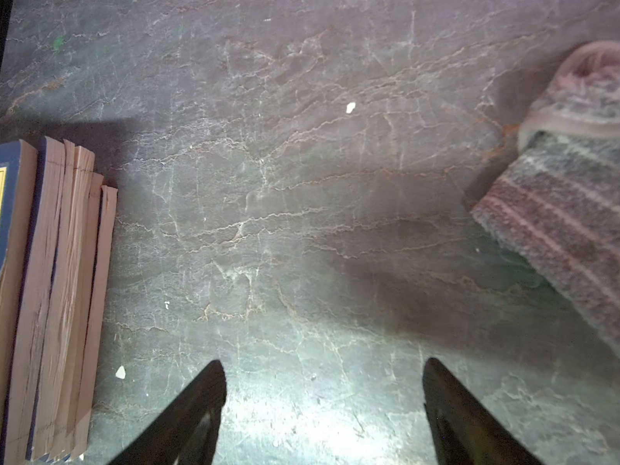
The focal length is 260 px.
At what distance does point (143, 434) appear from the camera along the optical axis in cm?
6.7

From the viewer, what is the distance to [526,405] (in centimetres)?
12.7

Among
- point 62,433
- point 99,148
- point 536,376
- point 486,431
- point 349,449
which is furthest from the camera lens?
point 99,148

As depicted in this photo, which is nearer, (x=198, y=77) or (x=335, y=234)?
(x=335, y=234)

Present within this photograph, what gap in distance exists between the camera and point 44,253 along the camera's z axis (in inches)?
6.70

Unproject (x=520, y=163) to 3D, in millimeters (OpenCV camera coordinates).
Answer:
(104, -32, 123)

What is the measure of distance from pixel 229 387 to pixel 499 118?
226mm

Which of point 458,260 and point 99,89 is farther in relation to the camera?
point 99,89

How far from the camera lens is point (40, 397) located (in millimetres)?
167

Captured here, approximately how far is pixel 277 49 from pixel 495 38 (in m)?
0.145

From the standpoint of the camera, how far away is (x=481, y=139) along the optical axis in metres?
0.147

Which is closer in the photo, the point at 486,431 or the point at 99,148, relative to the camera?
the point at 486,431

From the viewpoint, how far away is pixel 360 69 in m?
0.175

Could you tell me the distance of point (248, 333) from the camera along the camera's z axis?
175 millimetres

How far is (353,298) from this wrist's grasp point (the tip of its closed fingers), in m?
0.066

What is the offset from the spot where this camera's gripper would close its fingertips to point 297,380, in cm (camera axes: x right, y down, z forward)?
(-1.2, 3.5, 6.5)

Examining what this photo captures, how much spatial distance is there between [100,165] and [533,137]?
1.033 feet

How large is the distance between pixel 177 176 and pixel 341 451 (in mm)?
209

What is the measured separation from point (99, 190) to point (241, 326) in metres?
0.152

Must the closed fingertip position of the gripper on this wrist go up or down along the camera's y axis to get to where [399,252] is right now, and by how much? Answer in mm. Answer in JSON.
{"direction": "up", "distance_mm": 39}

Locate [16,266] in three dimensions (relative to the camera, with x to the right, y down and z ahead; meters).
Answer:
(-0.173, 0.019, 0.162)

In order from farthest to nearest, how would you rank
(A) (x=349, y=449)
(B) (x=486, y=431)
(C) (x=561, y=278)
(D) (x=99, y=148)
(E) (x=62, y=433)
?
(D) (x=99, y=148) > (E) (x=62, y=433) > (A) (x=349, y=449) > (C) (x=561, y=278) > (B) (x=486, y=431)

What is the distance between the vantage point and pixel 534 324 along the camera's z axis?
0.425 feet

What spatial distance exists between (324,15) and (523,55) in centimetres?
13.2

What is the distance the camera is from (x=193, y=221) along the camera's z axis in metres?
0.201

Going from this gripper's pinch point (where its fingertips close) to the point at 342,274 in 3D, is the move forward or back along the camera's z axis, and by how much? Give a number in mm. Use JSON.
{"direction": "forward", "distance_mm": 65}

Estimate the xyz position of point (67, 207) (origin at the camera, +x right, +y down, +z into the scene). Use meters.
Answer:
(-0.162, -0.015, 0.182)
